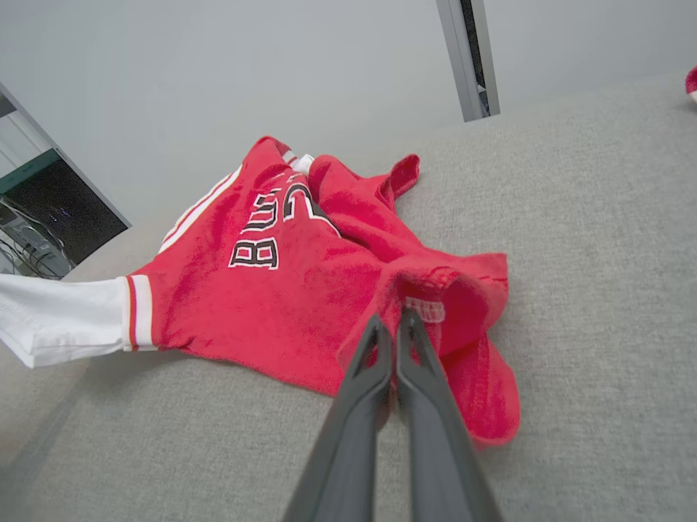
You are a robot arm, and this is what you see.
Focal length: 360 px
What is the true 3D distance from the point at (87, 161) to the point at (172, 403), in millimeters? 993
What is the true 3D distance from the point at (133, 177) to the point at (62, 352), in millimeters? 879
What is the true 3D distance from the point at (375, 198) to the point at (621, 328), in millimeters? 149
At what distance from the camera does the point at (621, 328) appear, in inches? 5.3
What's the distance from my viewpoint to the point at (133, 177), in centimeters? 97.3
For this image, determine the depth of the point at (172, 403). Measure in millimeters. 225
